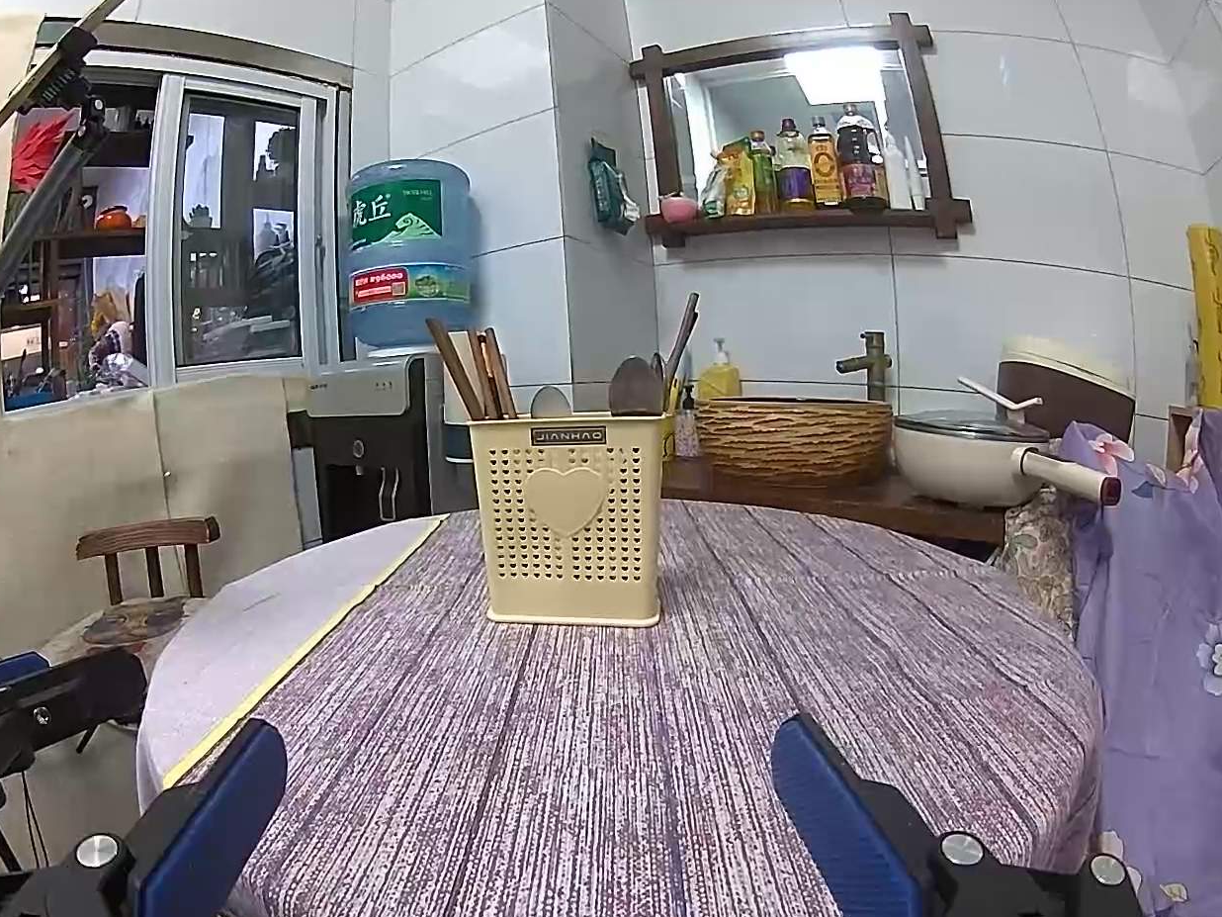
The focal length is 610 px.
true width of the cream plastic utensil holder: 13.0 cm
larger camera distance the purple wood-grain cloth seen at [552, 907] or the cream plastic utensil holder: the cream plastic utensil holder
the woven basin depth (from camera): 92.0 cm
